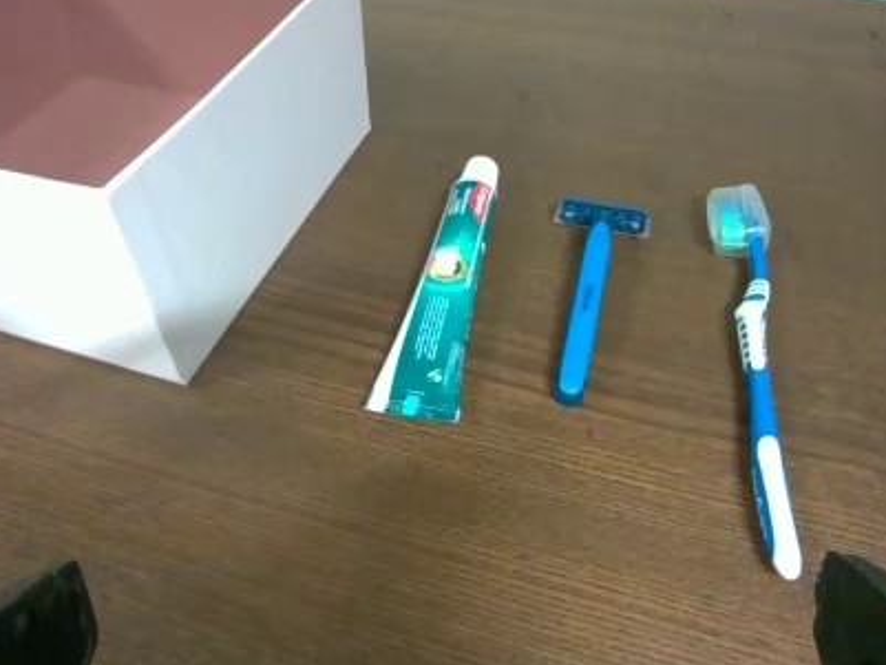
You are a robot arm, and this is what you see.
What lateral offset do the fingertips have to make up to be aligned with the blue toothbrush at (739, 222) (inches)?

Right: 5 inches

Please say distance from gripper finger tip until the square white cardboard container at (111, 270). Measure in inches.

~7 inches

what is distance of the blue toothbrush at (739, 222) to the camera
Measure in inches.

~13 inches

